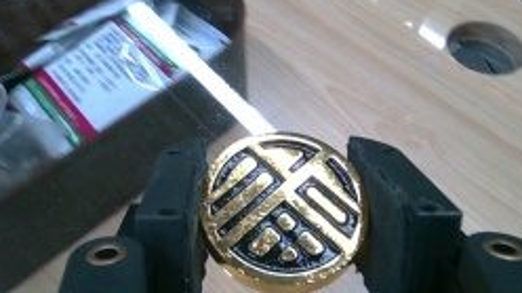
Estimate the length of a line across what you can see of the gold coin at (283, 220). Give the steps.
True size: about 3.2 cm
Edge pixels: (283, 133), (283, 291)
Apparent size = 291 - 133 = 158 px
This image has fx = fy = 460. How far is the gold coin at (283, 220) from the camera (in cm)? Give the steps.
Depth = focal length * true size / apparent size = 460 * 3.2 / 158 = 9.3 cm
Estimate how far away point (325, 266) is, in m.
0.08
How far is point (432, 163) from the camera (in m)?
0.25
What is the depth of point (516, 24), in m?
0.31
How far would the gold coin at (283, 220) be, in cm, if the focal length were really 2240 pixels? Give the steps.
Depth = focal length * true size / apparent size = 2240 * 3.2 / 158 = 45.4 cm
